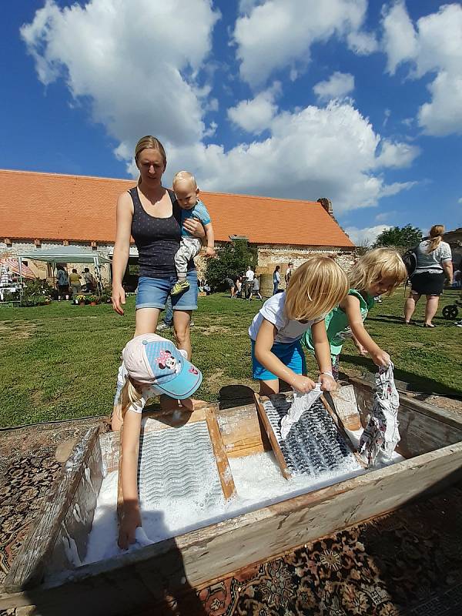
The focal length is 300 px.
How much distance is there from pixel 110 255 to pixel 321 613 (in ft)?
65.6

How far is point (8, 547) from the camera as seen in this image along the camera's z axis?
1553mm

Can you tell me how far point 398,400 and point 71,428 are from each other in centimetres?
252

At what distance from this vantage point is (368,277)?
7.60ft

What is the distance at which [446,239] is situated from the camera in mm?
24516

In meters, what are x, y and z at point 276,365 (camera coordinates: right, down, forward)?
(0.28, 0.36, 1.92)

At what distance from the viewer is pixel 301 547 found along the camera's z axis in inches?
51.6

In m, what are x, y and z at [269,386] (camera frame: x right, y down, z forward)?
(0.30, 0.62, 2.38)

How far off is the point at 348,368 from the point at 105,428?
9.92 feet

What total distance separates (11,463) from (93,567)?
1761 millimetres

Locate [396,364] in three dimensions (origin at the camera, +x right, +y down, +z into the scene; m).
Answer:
(2.20, 0.75, 4.05)

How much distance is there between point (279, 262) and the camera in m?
22.5

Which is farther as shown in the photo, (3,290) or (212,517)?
(3,290)

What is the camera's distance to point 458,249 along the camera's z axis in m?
23.0

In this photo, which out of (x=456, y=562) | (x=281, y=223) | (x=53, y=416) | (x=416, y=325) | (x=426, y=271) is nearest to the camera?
(x=456, y=562)

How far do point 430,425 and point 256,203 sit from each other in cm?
2769

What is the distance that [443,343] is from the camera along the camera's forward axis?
5.13m

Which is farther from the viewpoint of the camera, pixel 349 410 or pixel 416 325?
pixel 416 325

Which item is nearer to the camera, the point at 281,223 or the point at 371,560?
the point at 371,560

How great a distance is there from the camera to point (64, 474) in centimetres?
128

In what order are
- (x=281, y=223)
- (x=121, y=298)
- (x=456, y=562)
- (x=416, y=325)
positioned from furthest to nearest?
(x=281, y=223) → (x=416, y=325) → (x=121, y=298) → (x=456, y=562)

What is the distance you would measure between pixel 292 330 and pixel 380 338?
4.07 m

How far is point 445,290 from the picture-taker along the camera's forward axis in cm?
1711
